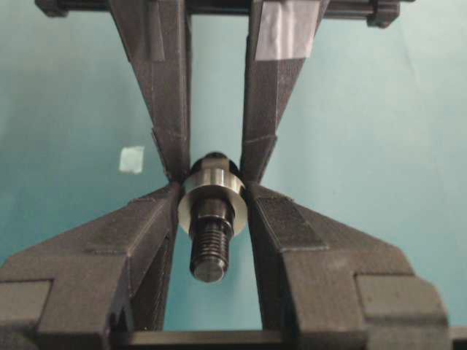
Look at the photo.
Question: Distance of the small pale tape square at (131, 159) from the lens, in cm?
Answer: 20.5 centimetres

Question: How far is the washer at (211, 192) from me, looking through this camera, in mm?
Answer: 151 millimetres

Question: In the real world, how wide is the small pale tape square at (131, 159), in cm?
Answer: 1.0 centimetres

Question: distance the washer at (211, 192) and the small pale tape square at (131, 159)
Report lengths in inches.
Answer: 2.6 inches

